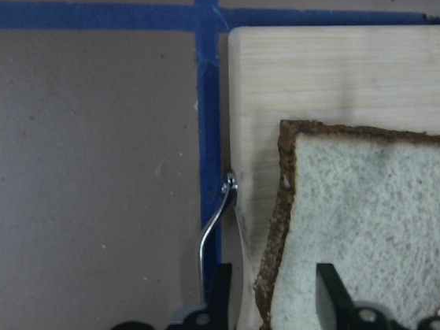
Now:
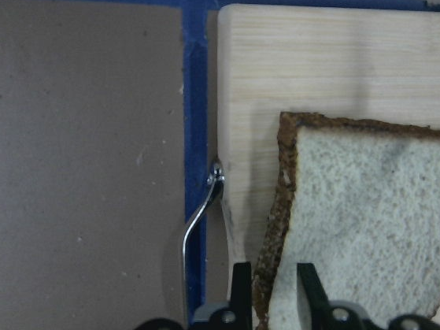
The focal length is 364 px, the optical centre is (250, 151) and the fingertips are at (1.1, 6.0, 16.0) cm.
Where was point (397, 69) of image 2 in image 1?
[398, 80]
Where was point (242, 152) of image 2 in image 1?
[255, 162]
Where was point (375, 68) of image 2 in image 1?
[377, 80]
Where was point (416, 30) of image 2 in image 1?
[415, 42]
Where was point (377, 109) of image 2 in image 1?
[380, 117]
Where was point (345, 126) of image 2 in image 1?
[342, 132]
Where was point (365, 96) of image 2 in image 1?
[368, 106]
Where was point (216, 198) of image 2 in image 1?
[230, 205]
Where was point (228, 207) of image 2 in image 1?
[241, 213]
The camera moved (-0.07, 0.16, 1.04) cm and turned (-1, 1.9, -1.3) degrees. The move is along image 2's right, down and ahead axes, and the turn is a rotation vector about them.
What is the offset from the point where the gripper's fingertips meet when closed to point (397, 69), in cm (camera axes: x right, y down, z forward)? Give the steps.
In image 1: (398, 80)
Lens distortion: small
With the camera's turn undone = (398, 80) rotated by (1, -1.9, 1.3) degrees = (386, 78)
Shift in x = 386 - 397 = -11 px
Pixels from centre = 386 - 250 = 136 px
Depth = (focal length * move right - pixels from centre * move ahead) / shift = (364 * (-0.07) - 136 * 1.04) / (-11) = (-25.48 - 141.44) / (-11) = -166.92 / (-11) = 15.2 cm
Right of the camera = (x - centre x) * depth / focal length = (397 - 250) * 15.2 / 364 = 6.1 cm
Down from the camera = (y - centre y) * depth / focal length = (69 - 151) * 15.2 / 364 = -3.4 cm
From the fingertips = (right, down, depth) - fingertips = (6.1, -3.4, 15.2) - (1.1, 6.0, 16.0) = (5.0, -9.4, -0.8) cm
Between the fingers? no
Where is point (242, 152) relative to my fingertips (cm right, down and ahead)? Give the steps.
In image 1: (255, 162)
Lens distortion: small
With the camera's turn undone = (255, 162) rotated by (1, -1.9, 1.3) degrees = (243, 156)
Shift in y = 156 - 152 = 4 px, too small to triangulate
Depth by eye: about 14.7 cm
Right of the camera = (x - centre x) * depth / focal length = (242 - 250) * 14.7 / 364 = -0.3 cm
Down from the camera = (y - centre y) * depth / focal length = (152 - 151) * 14.7 / 364 = 0.0 cm
From the fingertips = (right, down, depth) - fingertips = (-0.3, 0.0, 14.7) - (1.1, 6.0, 16.0) = (-1.4, -6.0, -1.3) cm
Between the fingers? no
